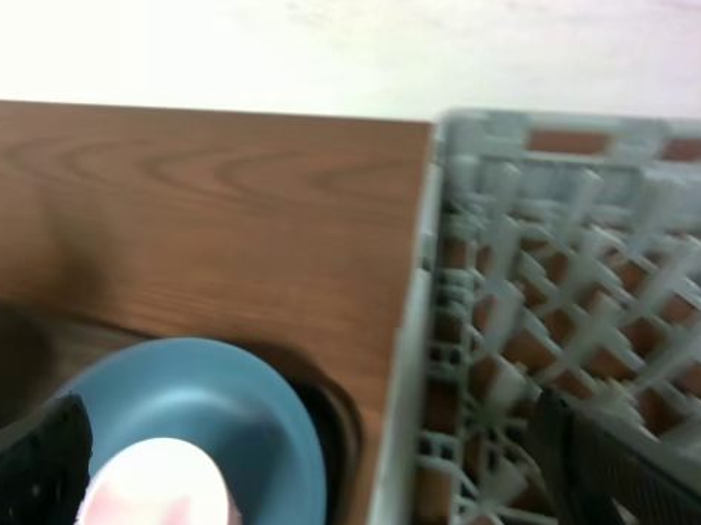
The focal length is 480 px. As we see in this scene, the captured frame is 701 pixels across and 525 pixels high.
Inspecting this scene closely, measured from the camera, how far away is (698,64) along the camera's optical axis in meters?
0.442

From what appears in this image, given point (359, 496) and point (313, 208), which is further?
point (313, 208)

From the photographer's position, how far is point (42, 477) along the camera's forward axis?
0.074 m

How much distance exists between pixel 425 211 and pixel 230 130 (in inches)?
12.26

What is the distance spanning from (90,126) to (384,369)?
478 mm

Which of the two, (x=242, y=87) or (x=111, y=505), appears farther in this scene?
(x=242, y=87)

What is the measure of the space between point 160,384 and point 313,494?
0.135 m

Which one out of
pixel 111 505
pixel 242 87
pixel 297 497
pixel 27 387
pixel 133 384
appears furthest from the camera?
pixel 242 87

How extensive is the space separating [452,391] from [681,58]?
0.357m

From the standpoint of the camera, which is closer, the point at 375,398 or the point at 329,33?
the point at 375,398

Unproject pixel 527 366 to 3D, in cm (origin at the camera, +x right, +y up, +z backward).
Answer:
(12.4, -7.3, -35.1)

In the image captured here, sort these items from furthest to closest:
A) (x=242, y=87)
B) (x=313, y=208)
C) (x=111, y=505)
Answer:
(x=242, y=87) > (x=313, y=208) > (x=111, y=505)

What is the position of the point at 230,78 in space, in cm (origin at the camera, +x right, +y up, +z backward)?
(-13.6, 20.9, -53.2)

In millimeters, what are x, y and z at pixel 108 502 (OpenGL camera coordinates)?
(-123, -122, -232)

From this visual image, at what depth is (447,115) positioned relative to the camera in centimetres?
38.2

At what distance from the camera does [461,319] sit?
0.371 meters

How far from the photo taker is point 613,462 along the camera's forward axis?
76 millimetres

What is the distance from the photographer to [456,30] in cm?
45.0

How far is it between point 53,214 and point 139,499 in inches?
14.37

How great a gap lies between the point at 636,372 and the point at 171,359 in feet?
1.052

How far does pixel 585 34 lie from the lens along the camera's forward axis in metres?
0.436

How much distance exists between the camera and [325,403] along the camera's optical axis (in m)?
0.342

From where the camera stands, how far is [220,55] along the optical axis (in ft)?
1.673
